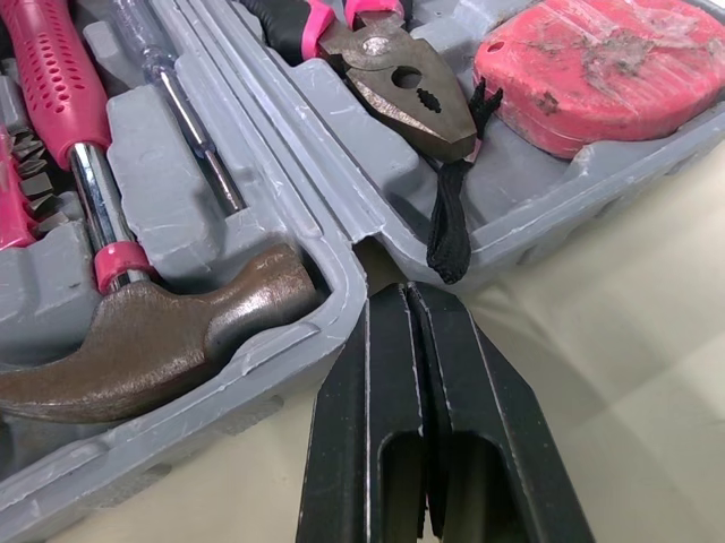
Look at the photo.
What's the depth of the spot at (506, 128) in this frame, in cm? 12.8 cm
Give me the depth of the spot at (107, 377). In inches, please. 3.3 in
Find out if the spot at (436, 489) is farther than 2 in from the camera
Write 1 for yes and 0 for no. 1
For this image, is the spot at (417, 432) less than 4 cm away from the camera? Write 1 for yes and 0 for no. 0
